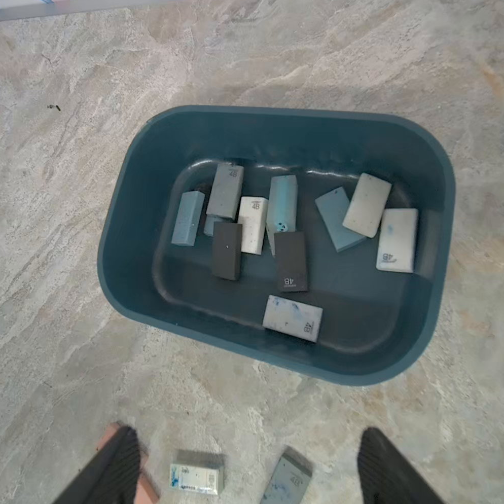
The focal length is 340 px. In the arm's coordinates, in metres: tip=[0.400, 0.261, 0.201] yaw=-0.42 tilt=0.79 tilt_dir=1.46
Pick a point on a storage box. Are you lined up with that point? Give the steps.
Storage box: at (129, 243)
Going straight down, the gripper lands at: (322, 392)
Gap right in the image ≈ -0.153 m
Gap up in the image ≈ 0.110 m
Image right, in the arm's axes = (cos(yaw), sin(yaw)) = (cos(-0.42), sin(-0.42)) = (0.913, -0.408)
Image up, in the arm's axes = (-sin(yaw), cos(yaw)) = (0.408, 0.913)
Move = gap right * image right + gap up * image up = -0.153 * (0.913, -0.408) + 0.110 * (0.408, 0.913) = (-0.095, 0.163) m
Goal = tip + move = (0.400, 0.261) + (-0.095, 0.163) = (0.305, 0.424) m
Distance to move = sqrt((-0.095)^2 + 0.163^2) = 0.189 m
Lined up (within 0.02 m)? 0.189 >= 0.02, so no
